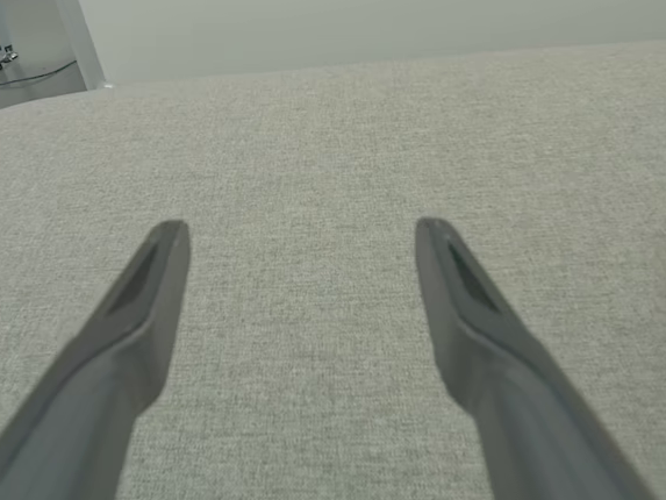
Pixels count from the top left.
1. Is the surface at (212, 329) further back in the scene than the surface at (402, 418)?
yes
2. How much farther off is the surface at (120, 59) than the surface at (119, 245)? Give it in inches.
The surface at (120, 59) is 15.8 inches farther back.
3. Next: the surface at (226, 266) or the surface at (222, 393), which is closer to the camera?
The surface at (222, 393) is the nearer one.
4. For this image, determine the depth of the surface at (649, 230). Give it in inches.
It's roughly 9.7 inches from the lens.
